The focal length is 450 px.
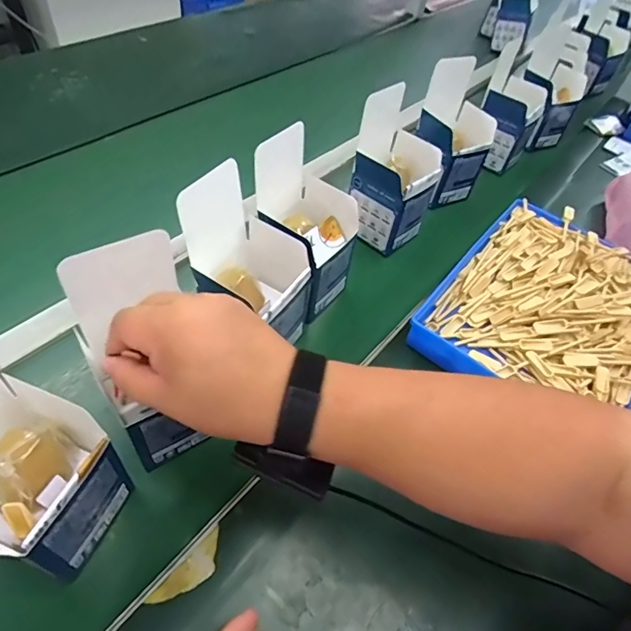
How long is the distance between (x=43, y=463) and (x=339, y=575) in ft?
0.791

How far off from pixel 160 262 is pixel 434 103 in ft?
1.558

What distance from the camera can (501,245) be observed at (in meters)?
0.576

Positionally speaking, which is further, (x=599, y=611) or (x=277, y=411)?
(x=599, y=611)

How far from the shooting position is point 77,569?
334 millimetres

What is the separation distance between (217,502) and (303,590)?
0.123 metres

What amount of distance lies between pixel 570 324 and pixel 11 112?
2.901ft

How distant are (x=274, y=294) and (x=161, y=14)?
199.5 centimetres

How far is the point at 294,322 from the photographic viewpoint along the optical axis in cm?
45.6

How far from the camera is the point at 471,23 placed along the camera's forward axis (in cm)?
116.6

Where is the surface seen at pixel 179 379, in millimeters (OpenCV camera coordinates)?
(-79, 37, 261)

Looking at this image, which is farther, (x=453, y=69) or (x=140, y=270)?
(x=453, y=69)

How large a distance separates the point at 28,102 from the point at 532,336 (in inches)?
33.11

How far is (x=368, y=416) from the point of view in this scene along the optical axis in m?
0.272

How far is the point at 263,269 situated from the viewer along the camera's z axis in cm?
48.0

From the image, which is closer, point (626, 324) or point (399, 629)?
point (399, 629)

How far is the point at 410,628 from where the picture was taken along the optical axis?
0.344 m

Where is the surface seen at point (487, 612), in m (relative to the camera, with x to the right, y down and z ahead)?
(0.132, 0.229, 0.345)

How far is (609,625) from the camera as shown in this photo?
1.053ft

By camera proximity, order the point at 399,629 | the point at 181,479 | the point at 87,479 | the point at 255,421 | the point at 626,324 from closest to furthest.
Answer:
the point at 255,421
the point at 87,479
the point at 399,629
the point at 181,479
the point at 626,324

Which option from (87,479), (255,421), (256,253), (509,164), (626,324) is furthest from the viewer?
(509,164)

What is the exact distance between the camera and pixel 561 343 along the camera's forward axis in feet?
1.633

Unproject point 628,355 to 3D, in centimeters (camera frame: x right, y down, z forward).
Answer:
(34.3, 4.4, 49.2)
